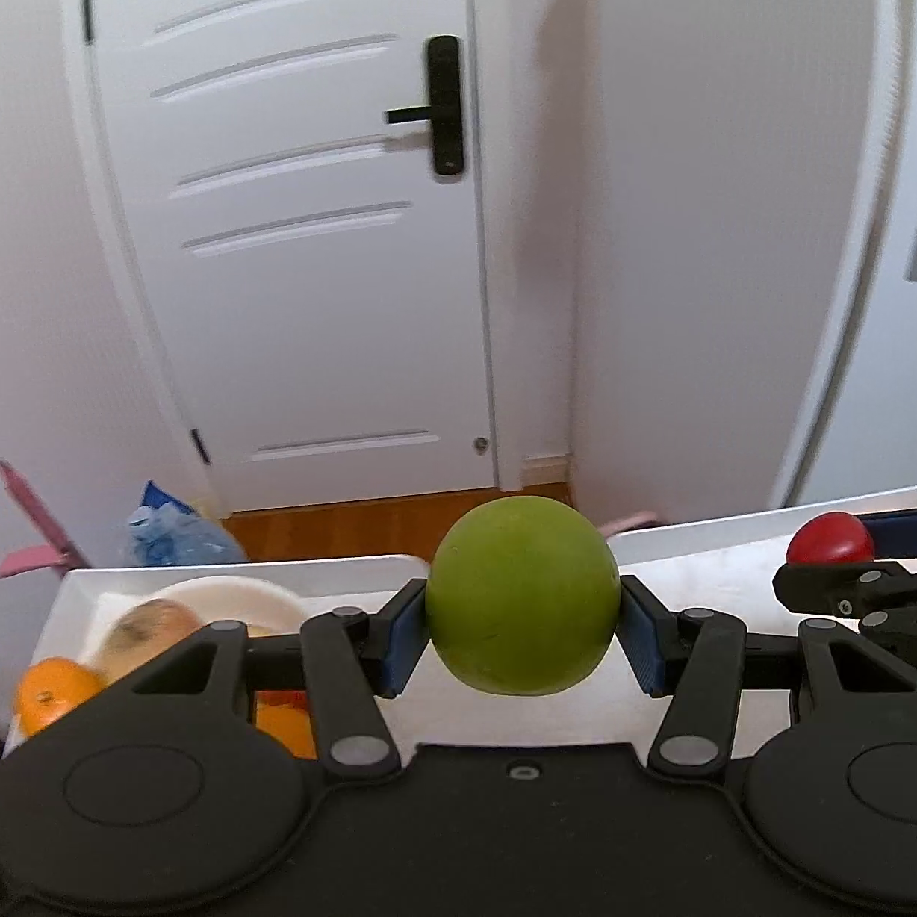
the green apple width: 1.8 inches
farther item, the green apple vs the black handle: The black handle
